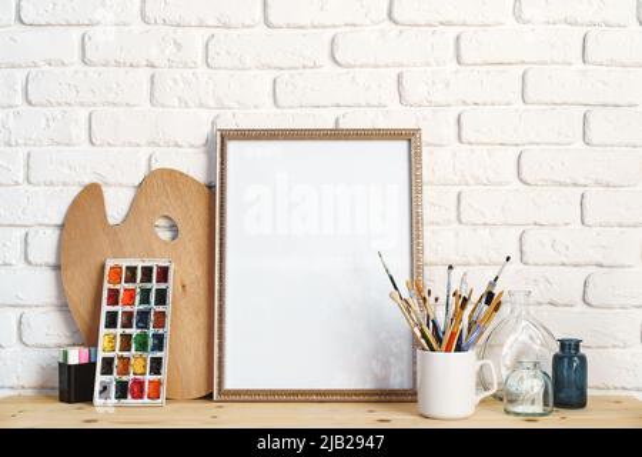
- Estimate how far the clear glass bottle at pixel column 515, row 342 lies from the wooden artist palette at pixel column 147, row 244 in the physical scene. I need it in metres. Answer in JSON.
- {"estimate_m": 0.57}
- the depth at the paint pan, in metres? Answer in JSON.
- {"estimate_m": 1.60}
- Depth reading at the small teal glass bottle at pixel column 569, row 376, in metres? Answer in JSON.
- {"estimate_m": 1.56}
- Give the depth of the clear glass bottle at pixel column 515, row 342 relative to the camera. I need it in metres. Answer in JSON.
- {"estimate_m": 1.62}
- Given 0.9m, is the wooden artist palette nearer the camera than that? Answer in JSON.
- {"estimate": false}
